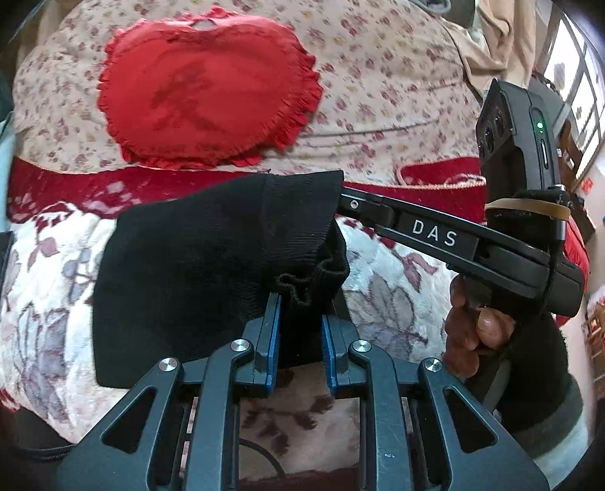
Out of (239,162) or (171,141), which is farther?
(239,162)

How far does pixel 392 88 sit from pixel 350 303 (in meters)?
0.57

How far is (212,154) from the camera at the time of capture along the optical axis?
1.238 ft

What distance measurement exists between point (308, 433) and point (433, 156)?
0.69m

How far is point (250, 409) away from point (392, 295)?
19.6 cm

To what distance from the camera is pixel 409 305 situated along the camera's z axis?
25.3cm

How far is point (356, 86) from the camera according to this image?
462 millimetres

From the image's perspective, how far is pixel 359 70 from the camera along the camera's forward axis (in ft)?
1.50

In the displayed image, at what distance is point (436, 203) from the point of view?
1.376 ft

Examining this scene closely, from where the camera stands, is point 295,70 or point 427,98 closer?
point 295,70

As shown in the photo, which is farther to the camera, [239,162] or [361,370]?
[239,162]

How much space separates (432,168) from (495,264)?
1.883ft

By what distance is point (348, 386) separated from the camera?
6.6 cm

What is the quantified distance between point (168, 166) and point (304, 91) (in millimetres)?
285

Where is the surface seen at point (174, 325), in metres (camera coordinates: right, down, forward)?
(-0.087, 0.055, 0.137)

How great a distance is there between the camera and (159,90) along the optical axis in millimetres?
263

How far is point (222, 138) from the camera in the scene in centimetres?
35.8

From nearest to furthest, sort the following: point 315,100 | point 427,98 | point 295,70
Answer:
point 295,70
point 315,100
point 427,98

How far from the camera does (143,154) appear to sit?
0.34 m

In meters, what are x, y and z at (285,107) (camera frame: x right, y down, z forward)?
(-0.028, -0.242, 0.361)

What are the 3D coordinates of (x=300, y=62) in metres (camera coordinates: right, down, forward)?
(-0.003, -0.326, 0.326)

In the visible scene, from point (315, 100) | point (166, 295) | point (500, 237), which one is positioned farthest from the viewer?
point (315, 100)

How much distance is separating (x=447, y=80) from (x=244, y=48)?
615 mm
